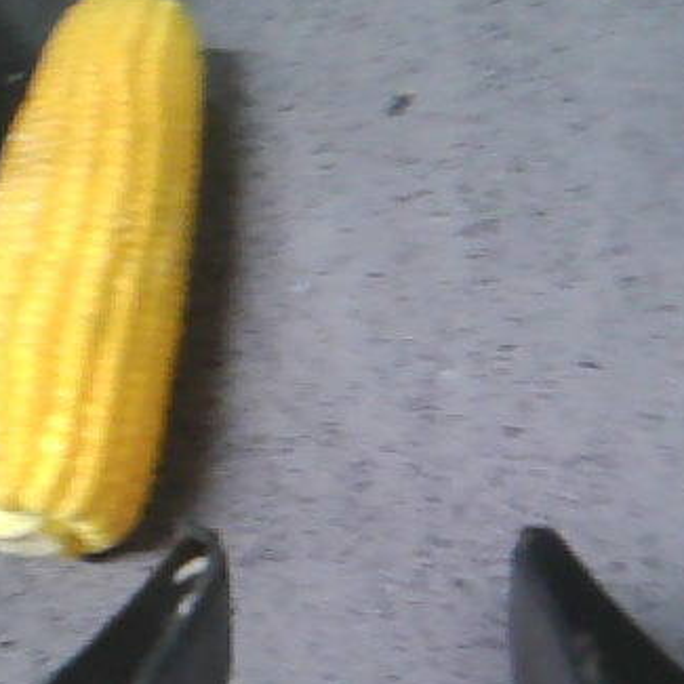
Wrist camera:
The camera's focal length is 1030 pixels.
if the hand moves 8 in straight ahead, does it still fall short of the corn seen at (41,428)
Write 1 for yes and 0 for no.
0
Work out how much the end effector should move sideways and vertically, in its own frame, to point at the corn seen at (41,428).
left: 2.7 in; down: 1.0 in
